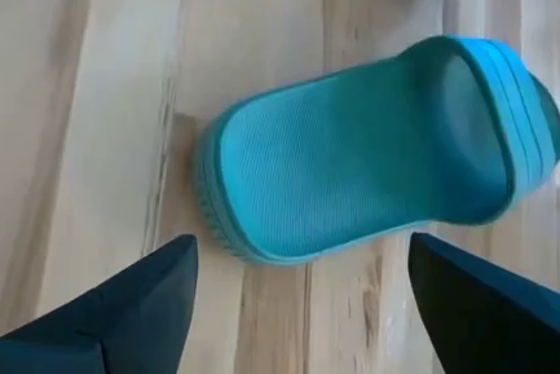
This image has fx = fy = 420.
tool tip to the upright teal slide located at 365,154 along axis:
11 cm
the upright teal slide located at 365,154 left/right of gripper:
right
